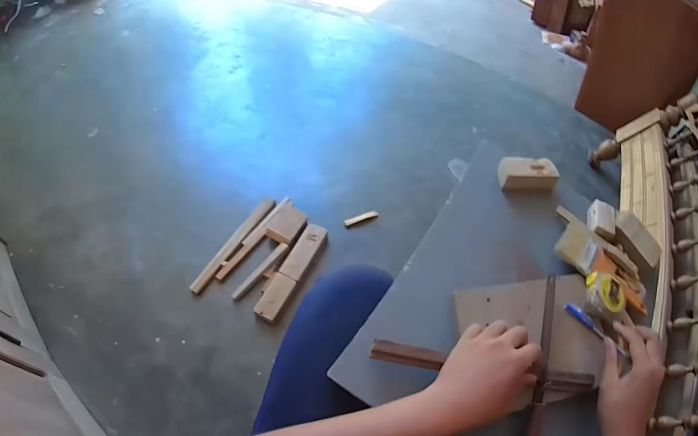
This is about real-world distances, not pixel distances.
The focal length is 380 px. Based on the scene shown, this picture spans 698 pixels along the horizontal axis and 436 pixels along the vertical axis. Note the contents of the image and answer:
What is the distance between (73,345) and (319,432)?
0.906 meters

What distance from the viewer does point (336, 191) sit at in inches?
45.69

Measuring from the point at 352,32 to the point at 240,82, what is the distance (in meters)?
0.712

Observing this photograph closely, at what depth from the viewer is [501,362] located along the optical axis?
32.4cm

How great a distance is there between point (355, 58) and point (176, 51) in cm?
89.0

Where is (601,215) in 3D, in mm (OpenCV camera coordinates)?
(402, -5, 504)

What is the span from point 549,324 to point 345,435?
27.6cm

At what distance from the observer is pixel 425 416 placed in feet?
0.994

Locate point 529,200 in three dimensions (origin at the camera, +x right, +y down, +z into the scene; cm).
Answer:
(28.7, -2.8, 55.2)

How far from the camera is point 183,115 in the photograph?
134.1 cm

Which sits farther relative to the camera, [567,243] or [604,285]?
[567,243]

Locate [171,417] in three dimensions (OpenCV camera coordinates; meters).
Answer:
(-0.416, 0.491, 0.759)

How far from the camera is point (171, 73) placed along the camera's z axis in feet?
4.966

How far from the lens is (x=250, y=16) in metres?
1.912

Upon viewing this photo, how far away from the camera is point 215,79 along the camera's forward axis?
4.873 feet

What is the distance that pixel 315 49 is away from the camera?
1.646 meters

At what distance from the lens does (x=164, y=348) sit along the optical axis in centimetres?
85.2

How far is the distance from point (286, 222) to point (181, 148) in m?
0.529

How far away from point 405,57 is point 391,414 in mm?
1670
